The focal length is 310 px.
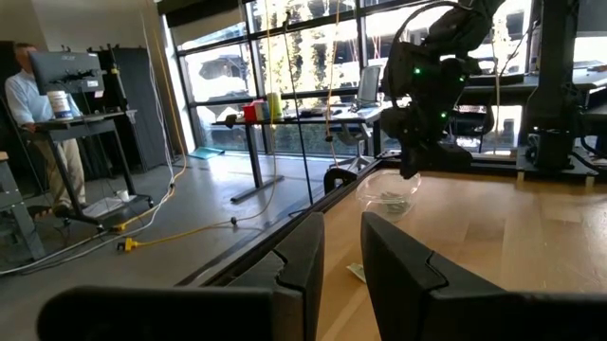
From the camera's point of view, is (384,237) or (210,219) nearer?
(384,237)

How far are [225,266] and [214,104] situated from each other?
4.205m

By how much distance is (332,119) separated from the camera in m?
2.217

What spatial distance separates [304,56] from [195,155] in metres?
2.240

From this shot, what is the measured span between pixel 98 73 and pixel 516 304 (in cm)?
320.5

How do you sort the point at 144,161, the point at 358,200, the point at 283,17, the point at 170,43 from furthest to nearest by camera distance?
the point at 170,43, the point at 144,161, the point at 283,17, the point at 358,200

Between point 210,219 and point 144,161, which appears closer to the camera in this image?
point 210,219

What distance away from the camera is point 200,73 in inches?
167.93

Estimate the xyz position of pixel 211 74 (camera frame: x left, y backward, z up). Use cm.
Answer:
(130.0, -418.0, 135.8)

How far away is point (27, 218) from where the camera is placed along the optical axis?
217.0 centimetres

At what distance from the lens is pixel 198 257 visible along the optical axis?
1.988 m

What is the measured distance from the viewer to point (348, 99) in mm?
3317

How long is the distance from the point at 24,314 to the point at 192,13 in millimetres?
3662

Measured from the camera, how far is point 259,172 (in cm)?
314.4

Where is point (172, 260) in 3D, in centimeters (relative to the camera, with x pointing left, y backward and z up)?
(87.1, -198.3, -56.3)

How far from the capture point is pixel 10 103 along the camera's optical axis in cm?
237.0

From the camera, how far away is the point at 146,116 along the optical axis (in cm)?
375.9

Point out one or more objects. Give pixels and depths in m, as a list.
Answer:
- bin [389, 192]: 0.553 m
- monitor [68, 71]: 2.346 m
